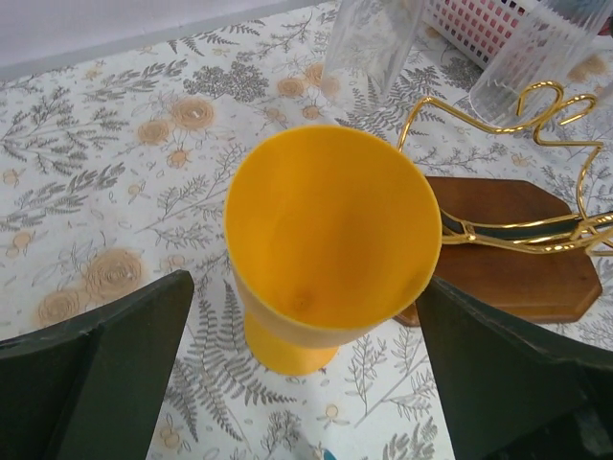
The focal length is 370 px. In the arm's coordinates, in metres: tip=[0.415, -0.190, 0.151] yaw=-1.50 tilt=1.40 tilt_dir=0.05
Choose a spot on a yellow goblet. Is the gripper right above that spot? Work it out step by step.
Yellow goblet: at (332, 216)
Where the gripper would land: (275, 354)
Offset right in the image ≈ 0.019 m
Offset up in the image ≈ 0.045 m
Image right, in the arm's axes = (cos(yaw), sin(yaw)) = (cos(-1.50), sin(-1.50)) = (0.071, -0.997)
Image up, in the arm's axes = (-sin(yaw), cos(yaw)) = (0.997, 0.071)
Move = offset right × image right + offset up × image up = 0.019 × (0.071, -0.997) + 0.045 × (0.997, 0.071) = (0.046, -0.016) m
New position = tip + move = (0.415, -0.190) + (0.046, -0.016) = (0.461, -0.206) m
Length of the move = √(0.046² + (-0.016)²) = 0.049 m
Lined up (within 0.02 m)? 0.049 ≥ 0.02, so no
